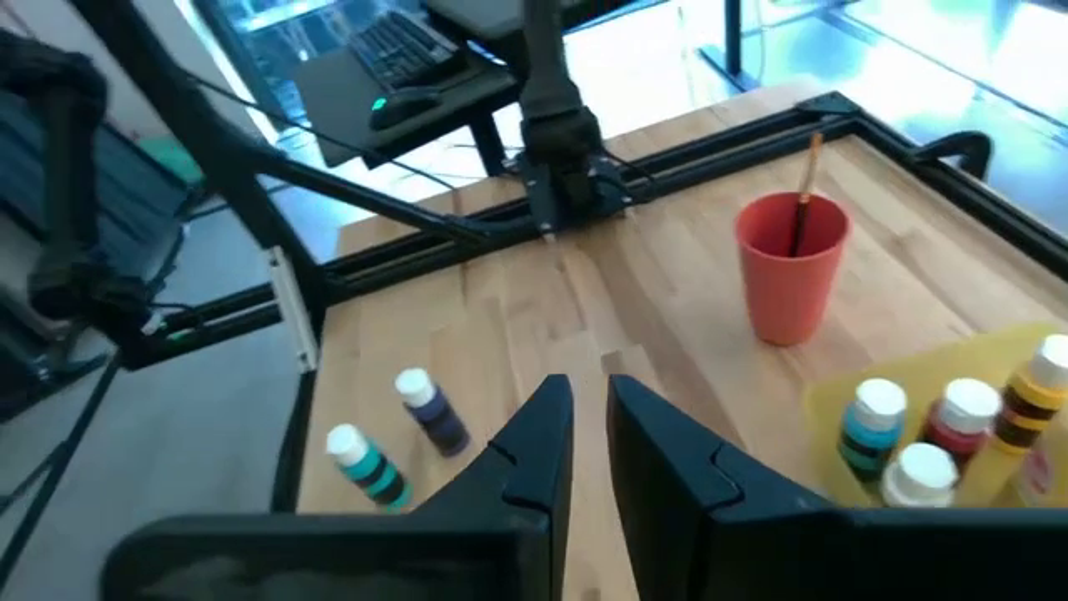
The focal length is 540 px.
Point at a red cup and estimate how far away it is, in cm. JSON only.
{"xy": [788, 281], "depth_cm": 43.0}
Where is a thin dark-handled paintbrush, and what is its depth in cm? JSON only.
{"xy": [803, 216], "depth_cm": 45.8}
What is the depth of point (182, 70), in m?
0.510
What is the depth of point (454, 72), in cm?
100.1
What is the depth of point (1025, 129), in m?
1.911
